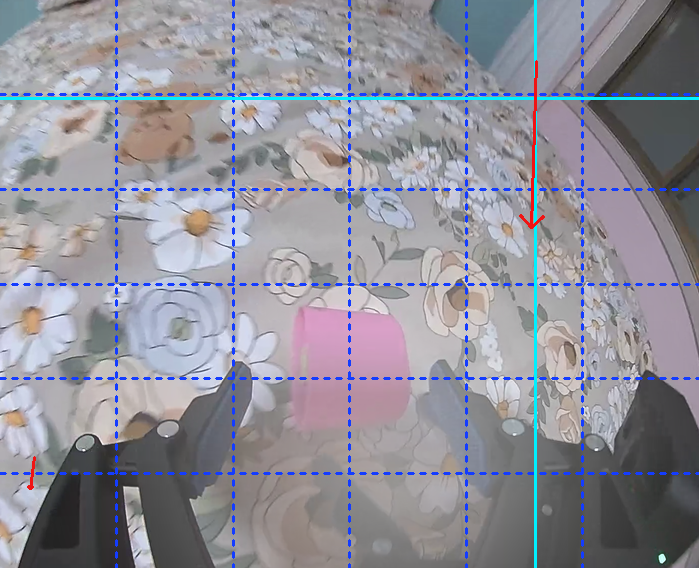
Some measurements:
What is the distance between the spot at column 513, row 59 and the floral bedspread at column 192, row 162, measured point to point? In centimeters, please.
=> 183.6 cm
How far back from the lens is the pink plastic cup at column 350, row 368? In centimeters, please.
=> 14.1 cm
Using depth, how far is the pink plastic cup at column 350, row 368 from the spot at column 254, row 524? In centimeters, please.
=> 10.6 cm
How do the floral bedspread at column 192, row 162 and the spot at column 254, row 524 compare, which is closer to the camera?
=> The spot at column 254, row 524
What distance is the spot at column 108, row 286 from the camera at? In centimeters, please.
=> 15.1 cm
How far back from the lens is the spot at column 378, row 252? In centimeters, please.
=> 23.4 cm
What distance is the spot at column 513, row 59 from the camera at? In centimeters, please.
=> 118.7 cm
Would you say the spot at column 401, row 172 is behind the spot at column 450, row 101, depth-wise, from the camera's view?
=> No
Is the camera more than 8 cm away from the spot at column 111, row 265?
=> Yes
